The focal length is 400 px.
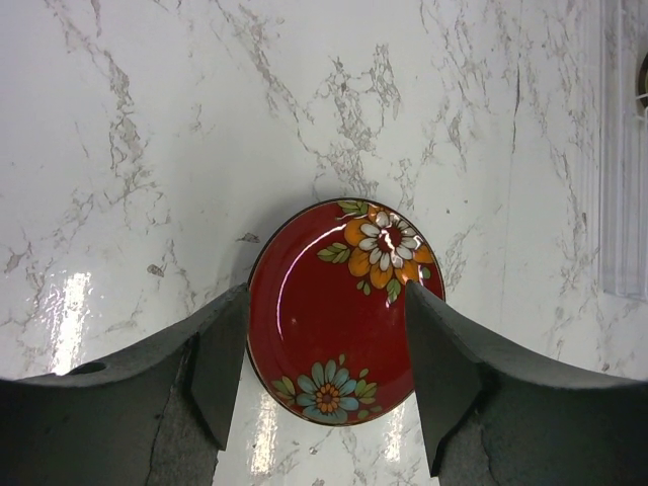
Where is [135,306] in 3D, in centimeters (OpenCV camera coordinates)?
(-11.9, 3.8, 24.0)

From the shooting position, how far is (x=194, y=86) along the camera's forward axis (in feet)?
0.852

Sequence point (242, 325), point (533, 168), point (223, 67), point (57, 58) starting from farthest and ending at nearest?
point (533, 168) > point (223, 67) > point (57, 58) > point (242, 325)

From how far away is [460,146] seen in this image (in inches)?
13.82

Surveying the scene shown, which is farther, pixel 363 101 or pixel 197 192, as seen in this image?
pixel 363 101

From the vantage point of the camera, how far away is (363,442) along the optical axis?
301mm

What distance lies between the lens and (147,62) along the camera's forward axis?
249mm

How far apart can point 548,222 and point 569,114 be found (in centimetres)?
12.1

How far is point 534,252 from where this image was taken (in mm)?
384

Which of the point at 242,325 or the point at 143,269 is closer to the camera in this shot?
the point at 242,325

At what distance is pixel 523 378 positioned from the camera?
63 mm

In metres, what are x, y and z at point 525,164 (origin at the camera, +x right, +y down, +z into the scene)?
(0.191, -0.078, 0.385)

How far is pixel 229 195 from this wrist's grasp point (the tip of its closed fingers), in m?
0.144

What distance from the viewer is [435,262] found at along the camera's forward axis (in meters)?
0.308

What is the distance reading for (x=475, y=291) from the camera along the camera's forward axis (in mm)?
351

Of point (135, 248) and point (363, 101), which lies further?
point (363, 101)

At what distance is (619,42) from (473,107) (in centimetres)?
25.2

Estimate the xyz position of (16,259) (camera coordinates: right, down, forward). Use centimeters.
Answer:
(-17.3, 0.8, 21.7)

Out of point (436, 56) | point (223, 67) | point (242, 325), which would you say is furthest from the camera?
point (436, 56)

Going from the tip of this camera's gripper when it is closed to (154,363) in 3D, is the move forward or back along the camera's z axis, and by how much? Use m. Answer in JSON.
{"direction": "back", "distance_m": 0.073}

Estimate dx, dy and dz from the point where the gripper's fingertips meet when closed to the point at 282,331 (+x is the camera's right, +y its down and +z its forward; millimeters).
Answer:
(-30, 40, 118)

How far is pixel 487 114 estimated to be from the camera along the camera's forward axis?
366mm

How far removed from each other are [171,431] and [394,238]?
0.241 metres

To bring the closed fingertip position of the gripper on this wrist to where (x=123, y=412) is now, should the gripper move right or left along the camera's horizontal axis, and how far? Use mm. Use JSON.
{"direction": "left", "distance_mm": 30}

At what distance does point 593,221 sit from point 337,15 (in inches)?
13.36

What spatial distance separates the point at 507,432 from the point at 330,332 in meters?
0.226

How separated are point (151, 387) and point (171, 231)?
197 mm
